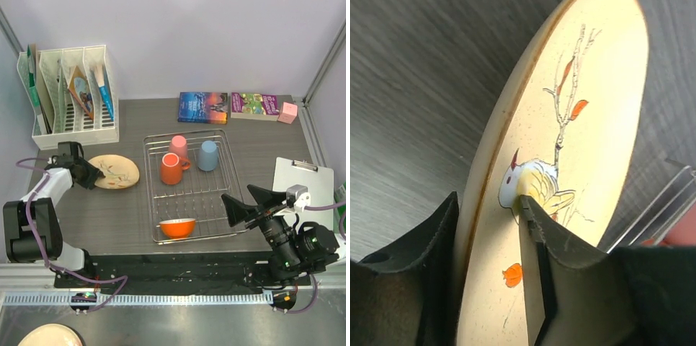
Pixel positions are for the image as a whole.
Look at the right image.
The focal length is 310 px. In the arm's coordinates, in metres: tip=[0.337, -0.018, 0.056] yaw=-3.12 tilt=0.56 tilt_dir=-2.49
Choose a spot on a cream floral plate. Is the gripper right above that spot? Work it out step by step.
Cream floral plate: at (582, 129)
Spot straight below the gripper: (490, 198)
Error right in the image ≈ 0.062 m
Error up in the image ≈ 0.020 m
Image right, in the arm's axes = (cos(yaw), sin(yaw)) = (cos(-3.12), sin(-3.12)) = (-1.000, -0.022)
Image up, in the arm's axes = (-sin(yaw), cos(yaw)) = (0.022, -1.000)
Move = error right × image right + error up × image up = 0.062 × (-1.000, -0.022) + 0.020 × (0.022, -1.000) = (-0.062, -0.021) m
Target = tip + move = (0.337, -0.018) + (-0.062, -0.021) = (0.275, -0.039) m
Distance to move = √((-0.062)² + (-0.021)²) = 0.065 m
Lined up (within 0.02 m)? 0.065 ≥ 0.02, so no
